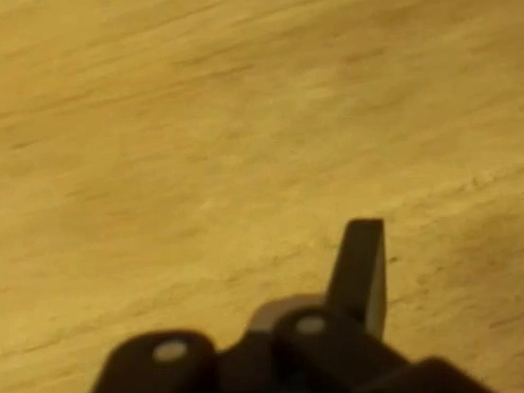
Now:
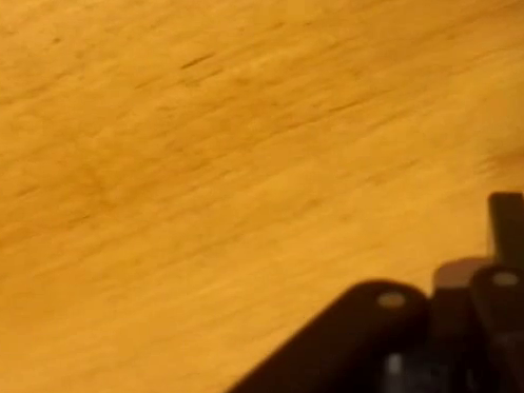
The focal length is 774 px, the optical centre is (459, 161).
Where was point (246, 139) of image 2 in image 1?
out of view
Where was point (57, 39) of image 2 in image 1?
[393, 258]
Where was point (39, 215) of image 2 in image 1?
out of view
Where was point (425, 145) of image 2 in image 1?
out of view
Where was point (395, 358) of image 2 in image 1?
on the gripper
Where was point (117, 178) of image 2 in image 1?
out of view
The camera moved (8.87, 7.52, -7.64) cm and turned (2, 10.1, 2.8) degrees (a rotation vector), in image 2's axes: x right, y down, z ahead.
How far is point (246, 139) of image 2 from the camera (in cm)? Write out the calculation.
Match in image 1: out of view, so can't triangulate
Depth ~ 27.6 cm
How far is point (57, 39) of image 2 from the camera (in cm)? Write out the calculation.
Match in image 1: (393, 258)
Lens distortion: small
Without the rotation = (393, 258) rotated by (-2, -10.1, -2.8) degrees = (257, 296)
Shift in y = 296 - 39 = 257 px
Pixels from centre = 296 - 161 = 135 px
Depth = (focal length * move down - pixels from centre * move ahead) / shift = (774 * 7.52 - 135 * (-7.64)) / 257 = (5820.48 - (-1031.4)) / 257 = 6851.88 / 257 = 26.7 cm
